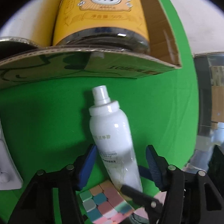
the white spray bottle @ (115, 145) how wide
(Unit: centimetres) Reply in plain English.
Answer:
I'd say 4.0 cm.
camera to the green worktop @ (164, 110) distance pls
(Unit: centimetres) Reply in plain English.
Answer:
23.3 cm.
